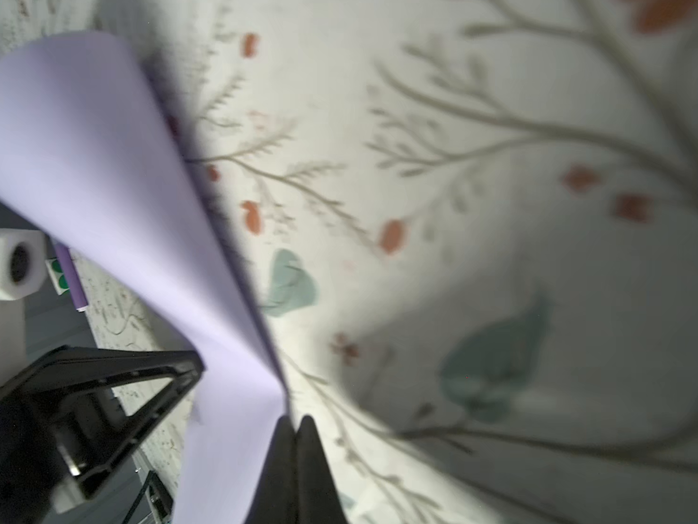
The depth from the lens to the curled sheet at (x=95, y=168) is 9.2 cm.
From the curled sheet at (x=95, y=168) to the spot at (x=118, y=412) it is 13.2 cm.
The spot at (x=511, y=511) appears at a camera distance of 8.1 cm.
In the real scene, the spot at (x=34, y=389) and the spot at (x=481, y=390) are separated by 18.0 cm, point to point.
